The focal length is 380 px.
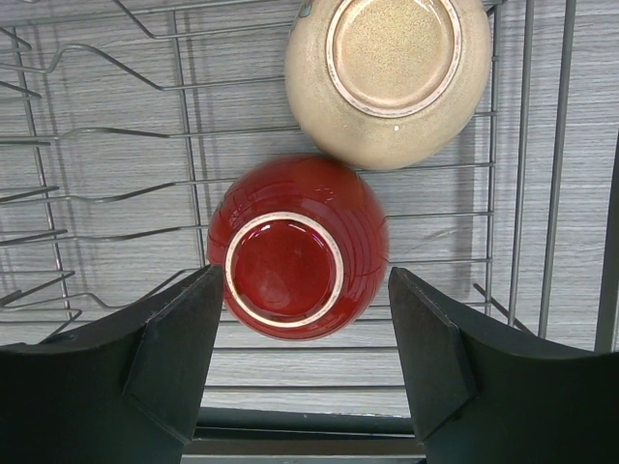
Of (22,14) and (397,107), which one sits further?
(22,14)

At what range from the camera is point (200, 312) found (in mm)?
120

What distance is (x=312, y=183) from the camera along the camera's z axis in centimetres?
20.0

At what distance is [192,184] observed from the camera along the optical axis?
0.270 metres

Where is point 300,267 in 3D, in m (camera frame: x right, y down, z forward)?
(-0.005, 0.017, 0.184)

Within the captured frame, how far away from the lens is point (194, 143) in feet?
0.873

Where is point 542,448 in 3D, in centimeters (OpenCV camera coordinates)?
(3.5, 3.3, 5.7)

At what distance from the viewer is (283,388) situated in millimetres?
301

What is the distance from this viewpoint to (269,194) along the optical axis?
19.4cm

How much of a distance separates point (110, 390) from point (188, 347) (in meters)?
0.041

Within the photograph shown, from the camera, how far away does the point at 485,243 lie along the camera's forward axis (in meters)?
0.261

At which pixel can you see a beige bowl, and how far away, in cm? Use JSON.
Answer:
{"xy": [390, 75], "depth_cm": 16.8}

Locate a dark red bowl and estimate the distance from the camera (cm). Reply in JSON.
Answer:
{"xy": [298, 247], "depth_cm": 18.2}

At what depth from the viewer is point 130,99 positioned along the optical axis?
0.264 metres

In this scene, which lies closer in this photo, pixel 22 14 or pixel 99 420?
pixel 99 420

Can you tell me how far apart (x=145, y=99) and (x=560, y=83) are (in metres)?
0.273

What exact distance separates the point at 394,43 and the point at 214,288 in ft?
0.419

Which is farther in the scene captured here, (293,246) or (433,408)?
(293,246)

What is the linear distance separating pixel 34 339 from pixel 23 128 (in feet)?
0.568
